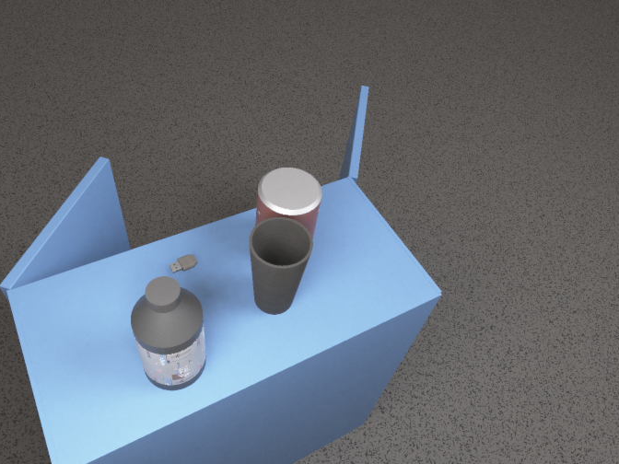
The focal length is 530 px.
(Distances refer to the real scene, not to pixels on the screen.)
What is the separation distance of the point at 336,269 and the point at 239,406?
204mm

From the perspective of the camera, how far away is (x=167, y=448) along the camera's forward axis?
580 millimetres

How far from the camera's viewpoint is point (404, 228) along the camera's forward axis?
1387 millimetres

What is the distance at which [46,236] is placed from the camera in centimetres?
65.0

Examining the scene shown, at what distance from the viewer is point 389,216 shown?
1.41m

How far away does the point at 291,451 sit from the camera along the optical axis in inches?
35.66

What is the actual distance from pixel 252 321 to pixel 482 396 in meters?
0.71

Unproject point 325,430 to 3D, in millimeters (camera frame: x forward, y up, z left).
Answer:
(917, -346, -28)

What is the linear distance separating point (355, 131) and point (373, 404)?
0.49 m

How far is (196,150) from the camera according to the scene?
4.833 ft

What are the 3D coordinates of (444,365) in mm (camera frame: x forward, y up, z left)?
(1156, -291, -296)

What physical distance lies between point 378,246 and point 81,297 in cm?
37.3

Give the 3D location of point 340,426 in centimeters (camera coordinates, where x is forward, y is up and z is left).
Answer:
(95.6, -35.4, -5.6)

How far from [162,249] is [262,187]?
6.42 inches

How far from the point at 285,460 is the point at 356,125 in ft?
1.96

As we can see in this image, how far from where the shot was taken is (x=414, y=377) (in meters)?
1.13

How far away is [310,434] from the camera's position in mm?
881

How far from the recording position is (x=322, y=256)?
0.68m
